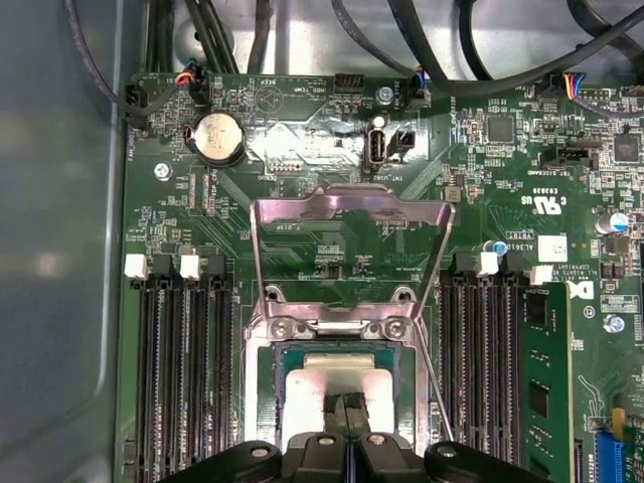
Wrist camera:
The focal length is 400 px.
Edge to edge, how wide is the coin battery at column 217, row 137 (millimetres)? 23
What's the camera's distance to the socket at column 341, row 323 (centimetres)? 16.3
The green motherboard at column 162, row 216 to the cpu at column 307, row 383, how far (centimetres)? 9.1
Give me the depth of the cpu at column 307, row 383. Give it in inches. 6.2
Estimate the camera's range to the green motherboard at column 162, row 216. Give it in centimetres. 16.8
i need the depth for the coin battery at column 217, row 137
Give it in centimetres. 16.5
